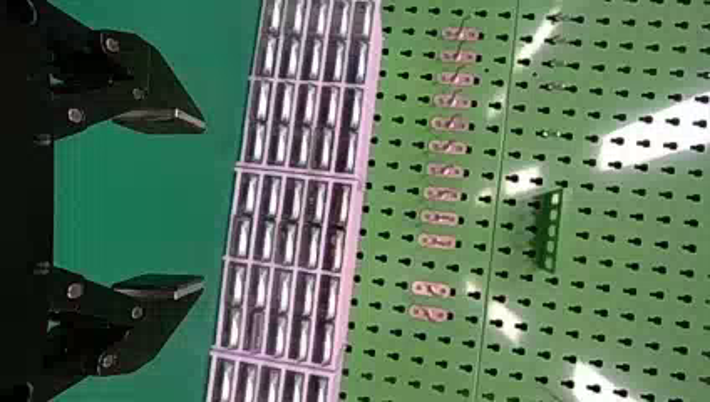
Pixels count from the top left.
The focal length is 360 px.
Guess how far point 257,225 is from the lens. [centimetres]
63.4 centimetres
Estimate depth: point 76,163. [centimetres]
33.0 centimetres
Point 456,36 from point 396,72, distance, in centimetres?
15.0 centimetres
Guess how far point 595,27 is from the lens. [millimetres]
742 millimetres
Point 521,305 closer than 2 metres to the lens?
yes
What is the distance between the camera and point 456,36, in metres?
0.774 metres
